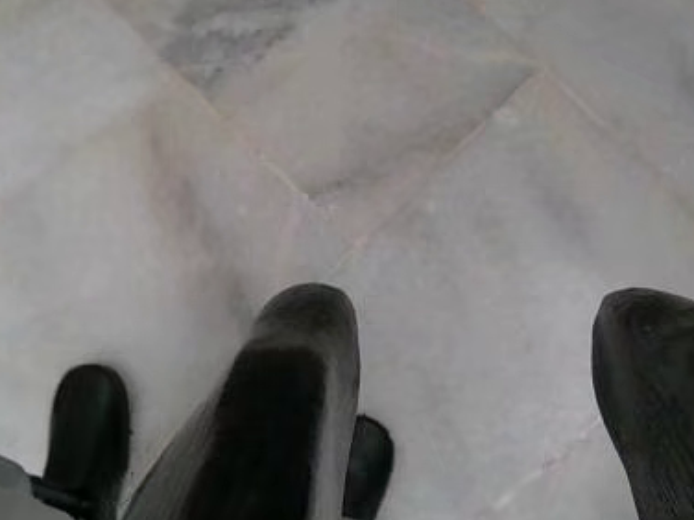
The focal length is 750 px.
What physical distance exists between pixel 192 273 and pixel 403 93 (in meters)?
0.260

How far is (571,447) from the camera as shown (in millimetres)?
637

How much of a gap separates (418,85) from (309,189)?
142 mm

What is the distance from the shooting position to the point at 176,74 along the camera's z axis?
2.411 feet

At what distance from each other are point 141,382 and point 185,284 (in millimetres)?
97

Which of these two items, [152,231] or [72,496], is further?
[152,231]

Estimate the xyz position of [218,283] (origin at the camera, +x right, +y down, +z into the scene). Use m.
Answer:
(-0.118, 0.022, 0.692)

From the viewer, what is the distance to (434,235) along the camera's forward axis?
0.678 m

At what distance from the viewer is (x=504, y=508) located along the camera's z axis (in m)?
0.635

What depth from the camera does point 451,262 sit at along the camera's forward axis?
0.672 metres

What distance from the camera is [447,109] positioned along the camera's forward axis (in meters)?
0.697

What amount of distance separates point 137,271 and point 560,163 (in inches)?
15.87

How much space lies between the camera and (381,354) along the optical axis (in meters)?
0.665

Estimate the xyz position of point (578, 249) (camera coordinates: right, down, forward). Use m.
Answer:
(0.207, -0.009, 0.662)

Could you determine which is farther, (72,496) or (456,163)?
(456,163)

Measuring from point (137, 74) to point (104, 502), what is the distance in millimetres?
401

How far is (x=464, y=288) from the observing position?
0.667m

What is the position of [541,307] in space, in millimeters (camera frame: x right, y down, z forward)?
(172, 42, 658)

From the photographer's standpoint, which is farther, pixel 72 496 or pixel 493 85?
pixel 493 85

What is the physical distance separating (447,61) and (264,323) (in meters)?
0.652

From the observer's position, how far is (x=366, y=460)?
2.079 feet
